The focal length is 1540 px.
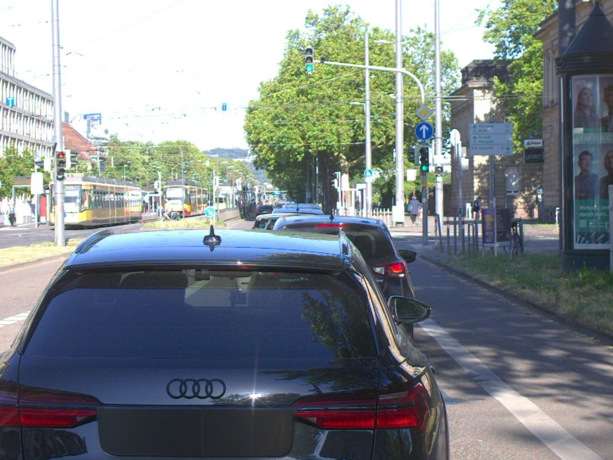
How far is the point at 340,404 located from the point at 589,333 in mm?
14649

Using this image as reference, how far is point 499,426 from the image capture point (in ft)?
36.5

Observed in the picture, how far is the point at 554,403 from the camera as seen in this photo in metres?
12.4

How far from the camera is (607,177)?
30.1 m

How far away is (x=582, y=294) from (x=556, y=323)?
2420mm

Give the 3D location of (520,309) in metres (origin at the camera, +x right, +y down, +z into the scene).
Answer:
(3.29, 1.21, 23.61)

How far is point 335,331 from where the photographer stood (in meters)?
5.51

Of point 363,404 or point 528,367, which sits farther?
point 528,367

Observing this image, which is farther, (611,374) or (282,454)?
(611,374)

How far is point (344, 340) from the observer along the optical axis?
5.19 metres

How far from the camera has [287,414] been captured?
5.19m

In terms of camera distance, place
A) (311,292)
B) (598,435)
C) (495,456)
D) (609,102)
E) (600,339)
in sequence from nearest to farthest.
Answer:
1. (311,292)
2. (495,456)
3. (598,435)
4. (600,339)
5. (609,102)

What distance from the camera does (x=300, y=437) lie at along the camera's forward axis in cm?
525

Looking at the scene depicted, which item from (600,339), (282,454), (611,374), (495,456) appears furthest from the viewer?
(600,339)

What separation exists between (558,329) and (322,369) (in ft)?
50.6

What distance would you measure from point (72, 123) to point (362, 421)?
45785mm

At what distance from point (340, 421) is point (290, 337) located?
460 millimetres

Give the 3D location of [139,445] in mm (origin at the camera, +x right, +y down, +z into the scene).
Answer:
(-573, 735, 5262)

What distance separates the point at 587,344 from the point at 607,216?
12.5m

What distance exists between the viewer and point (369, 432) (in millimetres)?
5298

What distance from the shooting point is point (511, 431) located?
1079 centimetres

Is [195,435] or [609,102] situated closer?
[195,435]

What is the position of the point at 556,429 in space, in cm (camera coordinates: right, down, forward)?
(178, 141, 1097)
